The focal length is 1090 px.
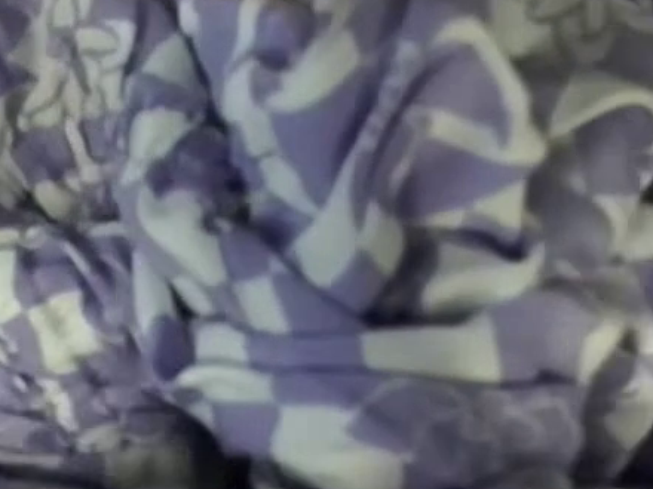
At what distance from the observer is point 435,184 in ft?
0.446

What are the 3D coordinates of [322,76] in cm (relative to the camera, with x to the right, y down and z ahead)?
(-0.1, -2.0, 13.7)

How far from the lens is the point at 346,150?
0.446 feet

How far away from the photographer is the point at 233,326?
5.34 inches

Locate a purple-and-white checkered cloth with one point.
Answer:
(254, 178)

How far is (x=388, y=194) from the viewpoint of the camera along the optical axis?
134mm

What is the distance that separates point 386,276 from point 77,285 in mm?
42

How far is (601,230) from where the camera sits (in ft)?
0.480

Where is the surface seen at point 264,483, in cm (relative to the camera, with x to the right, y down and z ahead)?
(-0.7, 2.9, 12.8)

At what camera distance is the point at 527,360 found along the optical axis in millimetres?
133

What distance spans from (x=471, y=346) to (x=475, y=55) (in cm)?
3.5

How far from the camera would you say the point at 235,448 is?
132 mm

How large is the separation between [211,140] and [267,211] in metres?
0.014

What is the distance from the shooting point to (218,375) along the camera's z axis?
134 mm
